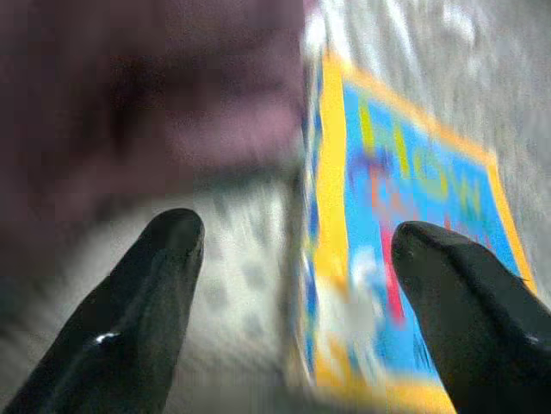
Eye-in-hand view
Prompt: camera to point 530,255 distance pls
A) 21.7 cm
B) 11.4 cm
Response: A

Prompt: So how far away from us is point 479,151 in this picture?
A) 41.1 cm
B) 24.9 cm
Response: B

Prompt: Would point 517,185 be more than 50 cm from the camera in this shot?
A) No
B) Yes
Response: A

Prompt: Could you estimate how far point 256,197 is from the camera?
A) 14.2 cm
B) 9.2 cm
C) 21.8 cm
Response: A

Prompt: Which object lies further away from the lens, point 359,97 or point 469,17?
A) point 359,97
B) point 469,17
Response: B

